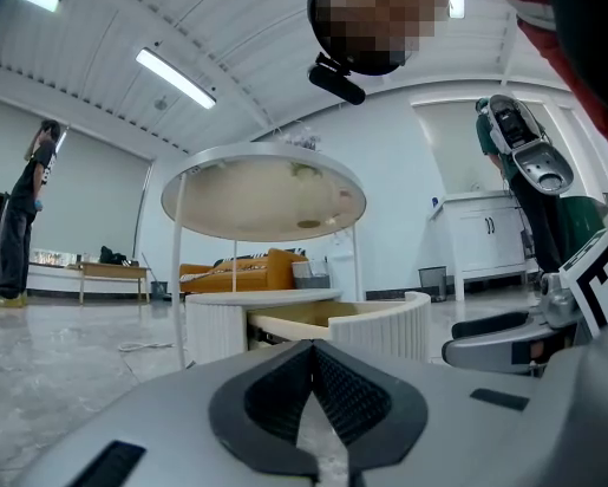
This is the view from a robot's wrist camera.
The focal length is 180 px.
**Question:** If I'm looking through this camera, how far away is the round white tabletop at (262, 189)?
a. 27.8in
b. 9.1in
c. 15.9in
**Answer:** c.

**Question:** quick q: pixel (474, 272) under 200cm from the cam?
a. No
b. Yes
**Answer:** b.

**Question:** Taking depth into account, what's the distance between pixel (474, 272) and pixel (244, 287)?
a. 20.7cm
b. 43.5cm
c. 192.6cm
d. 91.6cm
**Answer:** c.

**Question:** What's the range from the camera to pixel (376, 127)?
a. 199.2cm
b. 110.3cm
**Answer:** a.

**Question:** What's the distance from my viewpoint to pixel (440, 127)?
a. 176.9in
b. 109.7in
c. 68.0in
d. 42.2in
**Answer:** c.

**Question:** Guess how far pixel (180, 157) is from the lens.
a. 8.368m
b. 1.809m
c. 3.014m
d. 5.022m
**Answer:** c.

